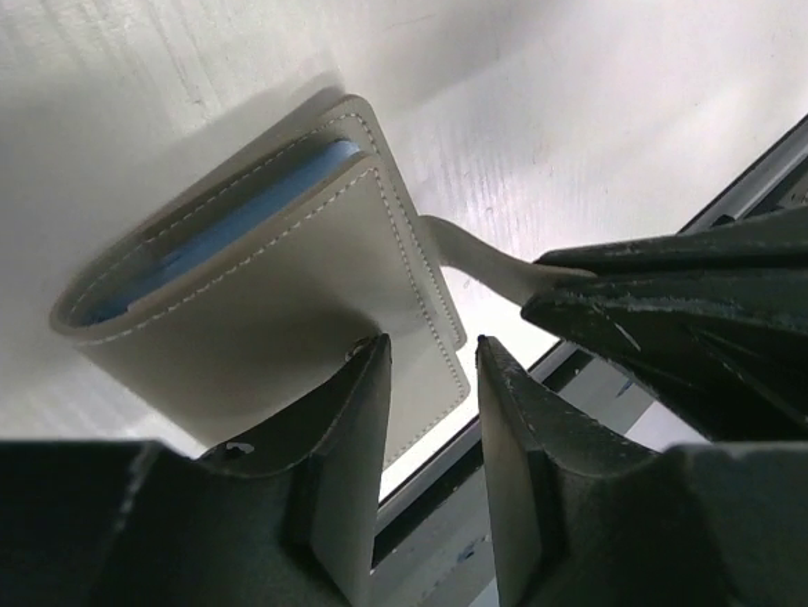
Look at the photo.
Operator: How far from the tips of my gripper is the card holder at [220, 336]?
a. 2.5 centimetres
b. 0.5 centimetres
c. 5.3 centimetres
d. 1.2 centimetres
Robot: c
